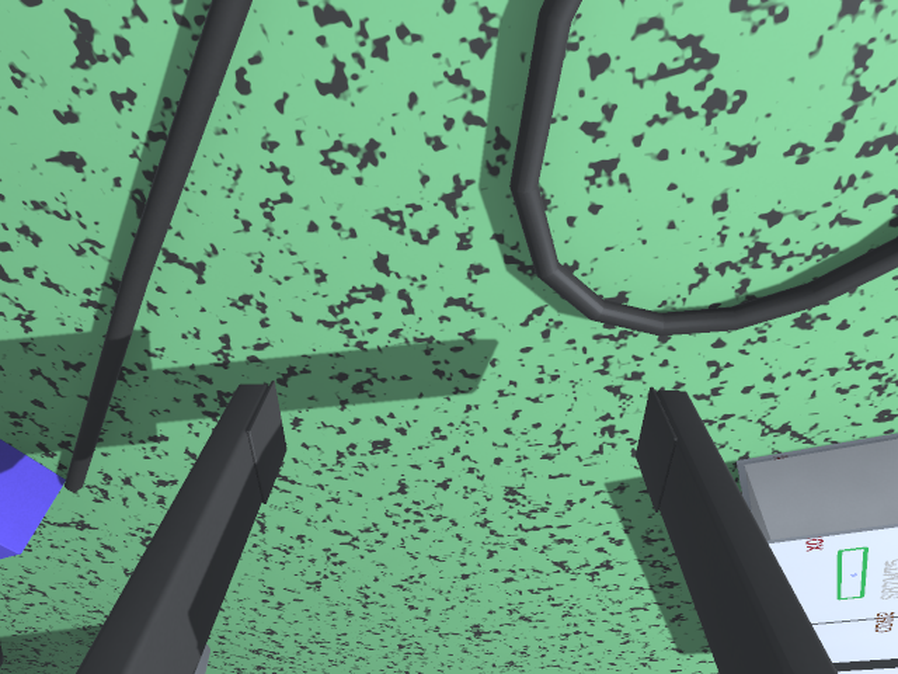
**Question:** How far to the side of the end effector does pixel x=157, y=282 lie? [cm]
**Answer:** Left by 7.8 cm.

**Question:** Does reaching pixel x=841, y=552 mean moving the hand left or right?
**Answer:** Right.

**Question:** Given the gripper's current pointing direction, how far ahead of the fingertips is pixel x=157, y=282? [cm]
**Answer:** 3.0 cm.

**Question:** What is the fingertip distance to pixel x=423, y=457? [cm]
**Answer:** 6.8 cm.

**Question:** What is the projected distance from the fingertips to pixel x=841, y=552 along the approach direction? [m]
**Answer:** 0.010 m.

